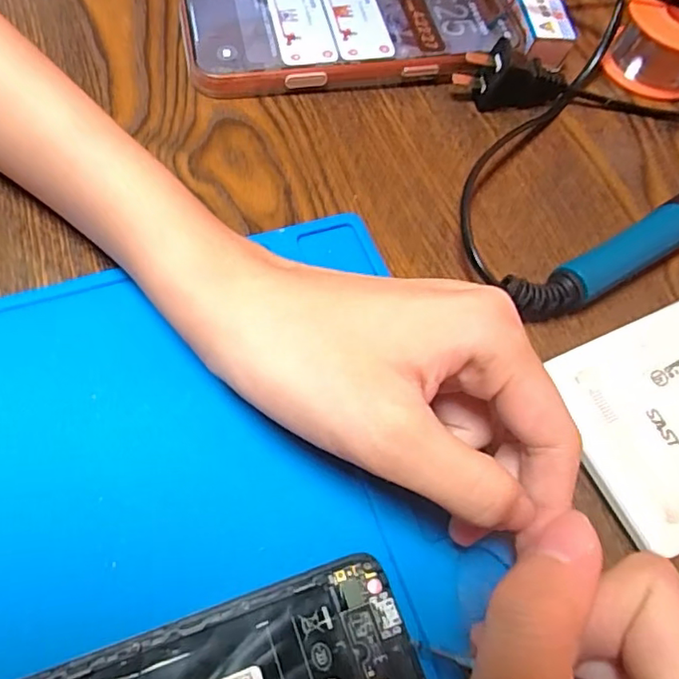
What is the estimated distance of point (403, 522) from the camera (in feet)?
0.62

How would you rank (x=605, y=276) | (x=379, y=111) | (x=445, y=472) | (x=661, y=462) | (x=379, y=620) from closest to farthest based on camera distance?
1. (x=445, y=472)
2. (x=379, y=620)
3. (x=661, y=462)
4. (x=605, y=276)
5. (x=379, y=111)

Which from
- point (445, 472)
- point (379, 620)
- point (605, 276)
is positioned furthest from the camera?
point (605, 276)

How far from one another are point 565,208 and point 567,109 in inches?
2.47

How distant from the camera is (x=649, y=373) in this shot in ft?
0.71

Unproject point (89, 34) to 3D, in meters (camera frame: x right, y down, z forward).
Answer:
(-0.123, -0.150, 0.263)

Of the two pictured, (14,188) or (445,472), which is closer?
(445,472)

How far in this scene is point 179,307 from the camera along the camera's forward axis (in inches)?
6.53

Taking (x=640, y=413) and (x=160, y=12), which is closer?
(x=640, y=413)

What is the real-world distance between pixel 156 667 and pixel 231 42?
10.01 inches

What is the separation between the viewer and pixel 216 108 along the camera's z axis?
25.6 centimetres

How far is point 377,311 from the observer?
15.8 cm

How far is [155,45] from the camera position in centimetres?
27.1

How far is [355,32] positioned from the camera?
0.900 feet

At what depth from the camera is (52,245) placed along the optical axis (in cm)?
21.3

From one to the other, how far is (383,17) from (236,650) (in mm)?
278

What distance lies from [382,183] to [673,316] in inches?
4.91

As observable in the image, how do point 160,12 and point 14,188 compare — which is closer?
point 14,188

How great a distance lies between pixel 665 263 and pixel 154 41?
25.9 cm

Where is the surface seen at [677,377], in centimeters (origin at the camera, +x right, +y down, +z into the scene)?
(11.9, 1.3, 21.7)

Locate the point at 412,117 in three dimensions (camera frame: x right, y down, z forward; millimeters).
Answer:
(34, -106, 272)

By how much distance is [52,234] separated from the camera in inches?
8.45

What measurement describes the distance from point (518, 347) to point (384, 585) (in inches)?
3.22
